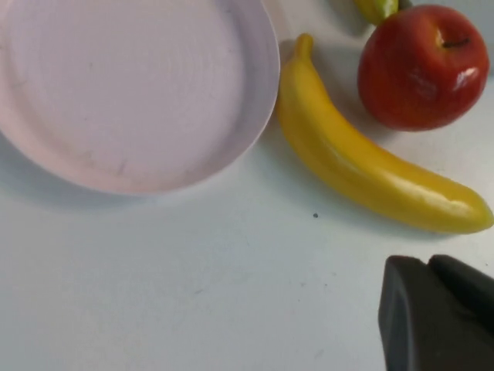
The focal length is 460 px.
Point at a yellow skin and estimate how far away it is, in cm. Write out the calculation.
Location: (407, 193)
Edges: (281, 75), (448, 233)
Apparent span = sqrt((448 - 281)**2 + (233 - 75)**2) = 230 px
Real span ~ 15.4 cm
Depth = focal length * real span / apparent span = 460 * 15.4 / 230 = 30.8 cm
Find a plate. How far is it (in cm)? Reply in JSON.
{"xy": [133, 97], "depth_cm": 30.3}
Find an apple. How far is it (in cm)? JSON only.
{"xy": [424, 66], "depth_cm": 28.2}
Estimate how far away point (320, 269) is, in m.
0.305
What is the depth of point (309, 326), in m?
0.294
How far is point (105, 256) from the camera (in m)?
0.278
